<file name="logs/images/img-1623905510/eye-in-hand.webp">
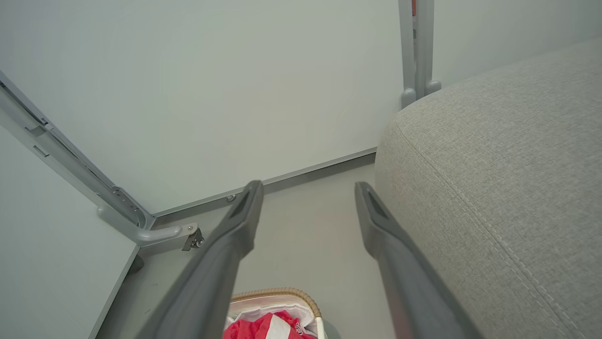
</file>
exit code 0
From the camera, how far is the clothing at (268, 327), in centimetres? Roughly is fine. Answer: 37 centimetres.
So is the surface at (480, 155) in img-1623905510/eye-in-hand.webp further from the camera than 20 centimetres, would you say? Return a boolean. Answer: True
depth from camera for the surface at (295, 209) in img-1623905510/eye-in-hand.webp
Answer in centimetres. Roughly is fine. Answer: 75 centimetres.
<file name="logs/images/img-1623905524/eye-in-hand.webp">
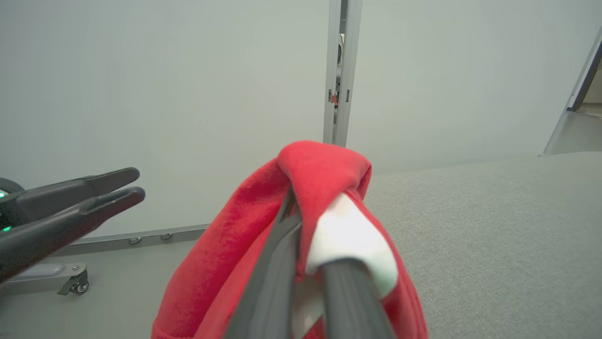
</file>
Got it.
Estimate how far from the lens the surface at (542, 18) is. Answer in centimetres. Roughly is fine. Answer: 68 centimetres.
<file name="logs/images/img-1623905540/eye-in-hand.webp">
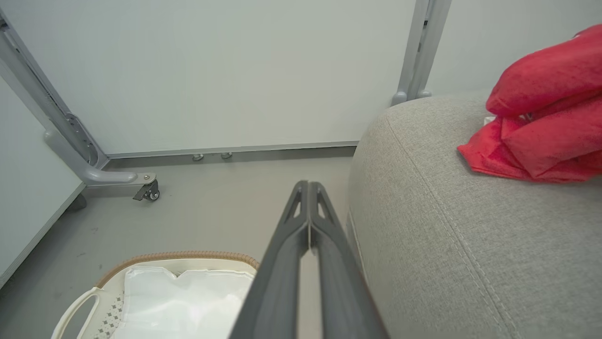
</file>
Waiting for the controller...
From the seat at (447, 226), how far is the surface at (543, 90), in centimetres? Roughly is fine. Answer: 15 centimetres.
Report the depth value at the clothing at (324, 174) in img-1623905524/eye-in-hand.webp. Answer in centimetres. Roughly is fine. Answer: 9 centimetres.
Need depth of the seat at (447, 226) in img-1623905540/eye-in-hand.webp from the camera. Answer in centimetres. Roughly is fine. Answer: 22 centimetres.
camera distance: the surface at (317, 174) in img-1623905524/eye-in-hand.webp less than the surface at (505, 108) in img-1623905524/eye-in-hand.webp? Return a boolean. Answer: True
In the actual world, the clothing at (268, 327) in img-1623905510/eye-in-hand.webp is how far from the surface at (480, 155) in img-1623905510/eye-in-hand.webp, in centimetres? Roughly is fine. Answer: 39 centimetres.
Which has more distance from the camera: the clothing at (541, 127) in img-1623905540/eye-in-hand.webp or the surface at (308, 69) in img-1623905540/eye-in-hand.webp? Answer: The surface at (308, 69) in img-1623905540/eye-in-hand.webp.
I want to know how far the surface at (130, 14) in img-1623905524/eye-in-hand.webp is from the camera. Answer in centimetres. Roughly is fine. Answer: 49 centimetres.
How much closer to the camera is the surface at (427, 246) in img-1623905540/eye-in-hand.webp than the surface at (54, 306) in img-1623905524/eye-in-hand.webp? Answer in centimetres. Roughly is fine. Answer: 35 centimetres.
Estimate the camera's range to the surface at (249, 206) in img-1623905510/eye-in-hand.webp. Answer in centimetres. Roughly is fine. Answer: 9 centimetres.
